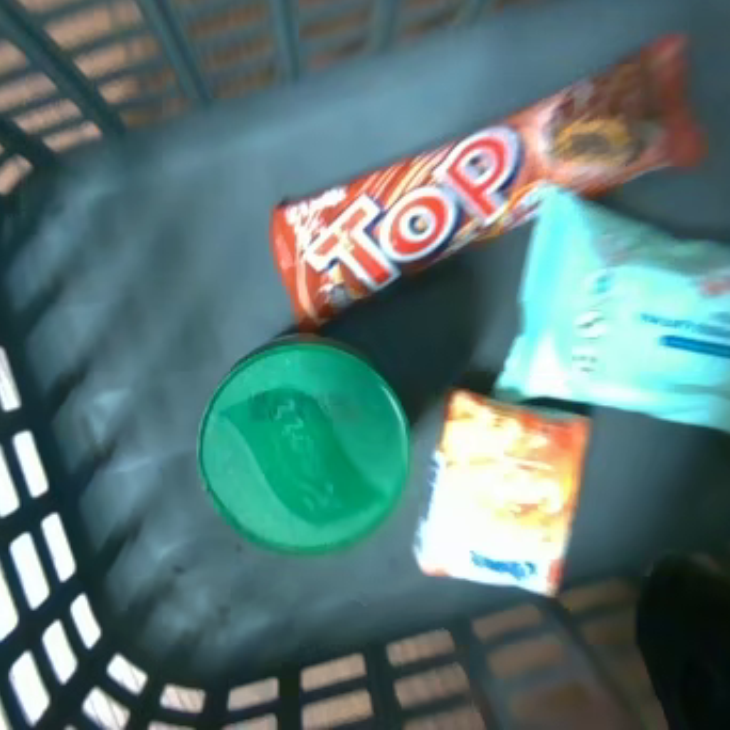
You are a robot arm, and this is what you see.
Scanning the photo from its right edge to its left, does the centre come before or after the pale green wipes pack seen at (679, 331)?
[A] after
[B] before

[A] after

If someone slid the red snack bar wrapper seen at (609, 131) farther out on the gripper's same side, would it move left or right as seen by the camera?
[A] left
[B] right

[B] right

From the camera's view, which side of the gripper is the pale green wipes pack seen at (679, 331) on, left or right?
[A] left
[B] right

[B] right

Of the right or left border of the picture, which does the red snack bar wrapper seen at (609, 131) sit nearer to?
[A] right
[B] left

[A] right

